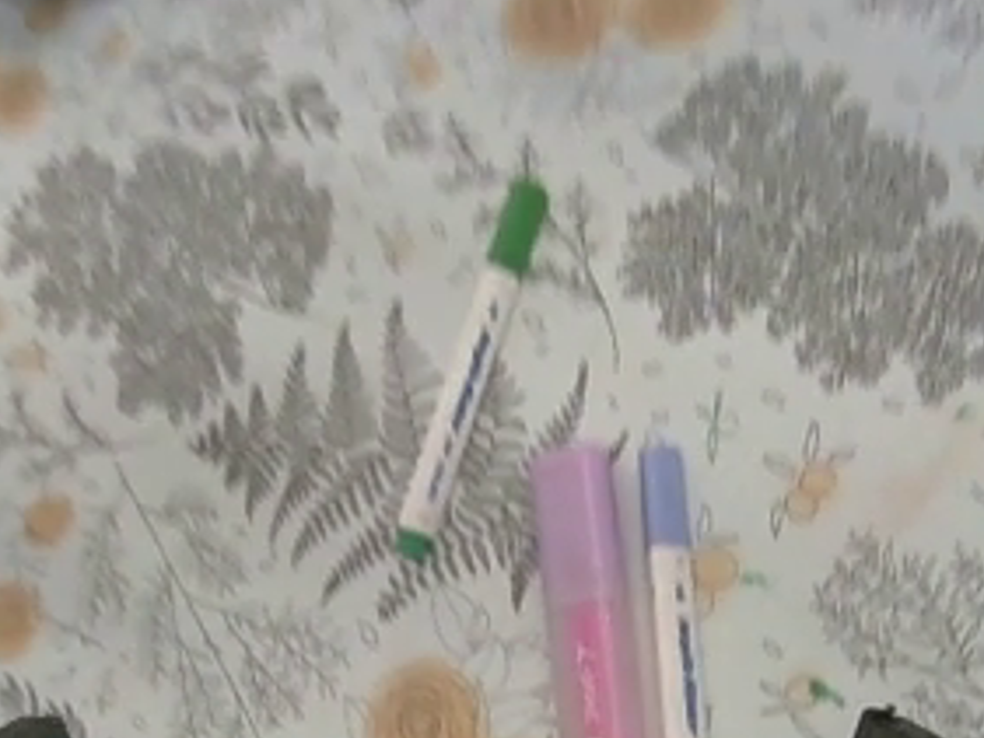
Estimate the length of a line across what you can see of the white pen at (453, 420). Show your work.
Physical span ≈ 12.4 cm
Opposite edges: (408, 558), (533, 183)
Apparent span = √((533 - 408)² + (558 - 183)²) = 395 px
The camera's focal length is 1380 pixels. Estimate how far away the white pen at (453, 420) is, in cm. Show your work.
Distance from the camera = focal length · physical span / apparent span = 1380 · 12.4 / 395 = 43.3 cm
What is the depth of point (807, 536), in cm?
37.3
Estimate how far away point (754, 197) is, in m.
0.402
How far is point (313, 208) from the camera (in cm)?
47.3
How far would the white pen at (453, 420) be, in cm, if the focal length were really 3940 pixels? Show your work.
Distance from the camera = focal length · physical span / apparent span = 3940 · 12.4 / 395 = 123.7 cm
